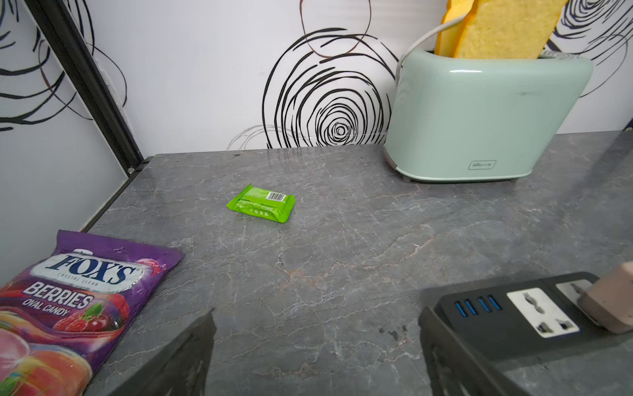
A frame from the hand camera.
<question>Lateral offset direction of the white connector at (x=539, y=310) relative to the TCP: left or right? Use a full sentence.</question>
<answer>From the hand's current position, the white connector at (x=539, y=310) is to the right.</answer>
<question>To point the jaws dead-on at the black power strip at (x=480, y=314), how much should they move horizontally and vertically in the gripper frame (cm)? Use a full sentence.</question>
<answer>To center the black power strip at (x=480, y=314) on the tool axis, the gripper moves 13.2 cm right and 6.7 cm down.</answer>
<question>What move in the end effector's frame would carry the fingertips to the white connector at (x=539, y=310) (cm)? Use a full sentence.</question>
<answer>The fingertips will meet the white connector at (x=539, y=310) after a gripper-frame move of 18.3 cm right, 6.7 cm down and 6.0 cm forward.</answer>
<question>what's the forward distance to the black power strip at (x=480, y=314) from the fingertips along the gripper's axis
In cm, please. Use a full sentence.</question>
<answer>To be level with the black power strip at (x=480, y=314), the gripper must still advance 5.6 cm.</answer>
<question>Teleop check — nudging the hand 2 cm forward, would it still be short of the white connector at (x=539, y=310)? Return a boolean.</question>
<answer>True</answer>
